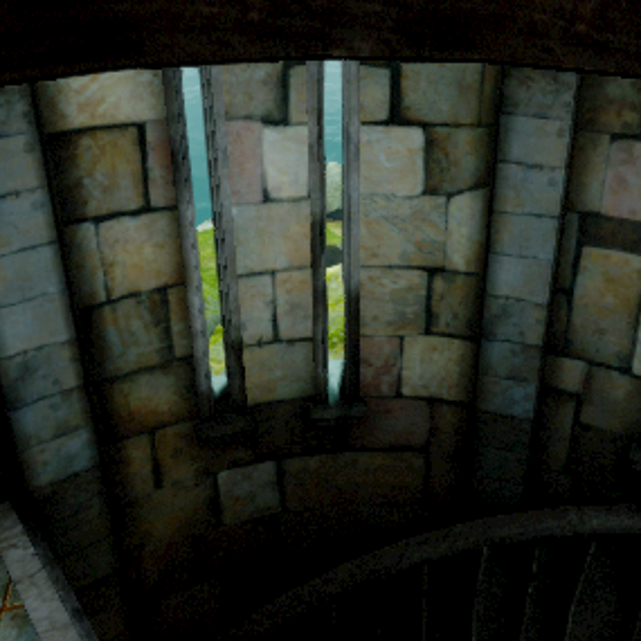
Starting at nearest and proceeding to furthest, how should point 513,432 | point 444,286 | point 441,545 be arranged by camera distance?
point 444,286 → point 513,432 → point 441,545

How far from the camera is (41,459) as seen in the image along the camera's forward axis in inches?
223

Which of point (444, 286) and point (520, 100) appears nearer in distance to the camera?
point (520, 100)

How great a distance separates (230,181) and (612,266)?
9.23 ft

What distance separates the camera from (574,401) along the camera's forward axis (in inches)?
229

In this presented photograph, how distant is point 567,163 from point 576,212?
0.40 meters

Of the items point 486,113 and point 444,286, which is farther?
point 444,286

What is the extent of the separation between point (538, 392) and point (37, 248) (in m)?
3.83

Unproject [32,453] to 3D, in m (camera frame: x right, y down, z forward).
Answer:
(-1.90, 0.82, 5.61)

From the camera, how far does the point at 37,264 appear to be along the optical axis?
487 centimetres

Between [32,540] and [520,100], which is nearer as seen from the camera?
[520,100]

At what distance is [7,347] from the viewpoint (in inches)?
200

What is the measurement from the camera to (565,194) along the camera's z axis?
4.85 meters

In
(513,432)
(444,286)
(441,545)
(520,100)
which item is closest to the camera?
(520,100)

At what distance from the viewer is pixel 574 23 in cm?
170

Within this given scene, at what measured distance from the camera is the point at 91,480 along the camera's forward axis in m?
5.98

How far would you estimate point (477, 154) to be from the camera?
4.90m

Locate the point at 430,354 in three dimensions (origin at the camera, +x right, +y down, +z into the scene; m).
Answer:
(0.93, 0.25, 6.01)

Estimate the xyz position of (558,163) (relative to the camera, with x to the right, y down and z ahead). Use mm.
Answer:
(1643, -1074, 4666)

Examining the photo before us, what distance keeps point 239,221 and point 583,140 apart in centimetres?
250

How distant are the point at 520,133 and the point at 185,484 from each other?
3987mm

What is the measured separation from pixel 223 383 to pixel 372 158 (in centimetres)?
262

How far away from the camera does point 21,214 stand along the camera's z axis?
4.65 meters
